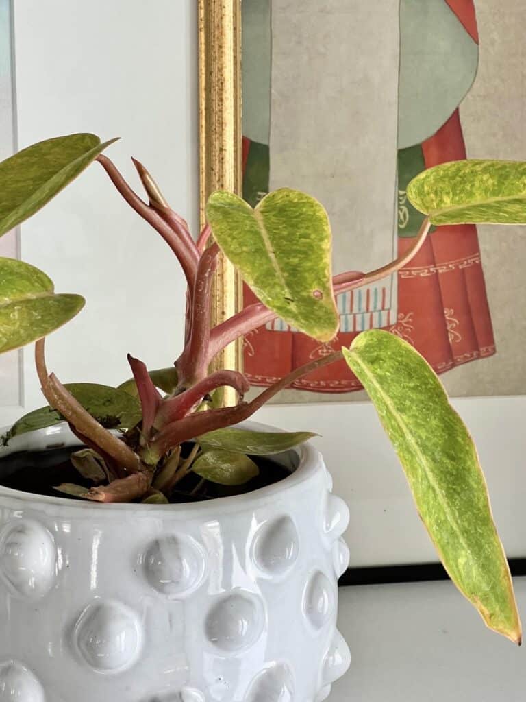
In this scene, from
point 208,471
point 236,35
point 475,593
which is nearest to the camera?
point 475,593

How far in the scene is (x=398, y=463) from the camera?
83 centimetres

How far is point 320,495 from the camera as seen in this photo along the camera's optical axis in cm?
48

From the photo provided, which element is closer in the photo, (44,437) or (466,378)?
(44,437)

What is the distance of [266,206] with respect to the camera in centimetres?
39

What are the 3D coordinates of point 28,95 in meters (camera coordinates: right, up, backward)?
(-0.22, 0.24, -0.71)

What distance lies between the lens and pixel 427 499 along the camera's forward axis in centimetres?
38

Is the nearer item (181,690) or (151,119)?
(181,690)

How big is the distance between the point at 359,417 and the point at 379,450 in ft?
0.15

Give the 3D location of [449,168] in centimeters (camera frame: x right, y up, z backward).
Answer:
(12, 12, -51)

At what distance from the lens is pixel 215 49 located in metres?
0.73

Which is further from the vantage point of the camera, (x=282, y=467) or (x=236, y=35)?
(x=236, y=35)

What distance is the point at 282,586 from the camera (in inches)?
17.2

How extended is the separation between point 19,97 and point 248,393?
36 centimetres

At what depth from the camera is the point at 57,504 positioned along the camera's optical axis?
16.4 inches

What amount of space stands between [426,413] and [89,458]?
230mm

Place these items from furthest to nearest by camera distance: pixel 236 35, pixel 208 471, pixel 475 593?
pixel 236 35, pixel 208 471, pixel 475 593

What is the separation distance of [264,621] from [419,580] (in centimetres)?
46

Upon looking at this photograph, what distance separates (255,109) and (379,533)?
465mm

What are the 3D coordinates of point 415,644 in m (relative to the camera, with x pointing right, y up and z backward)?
(0.15, -0.28, -0.73)

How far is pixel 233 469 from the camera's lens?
0.50 m

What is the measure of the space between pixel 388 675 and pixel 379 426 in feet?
0.82

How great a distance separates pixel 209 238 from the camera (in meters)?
0.65
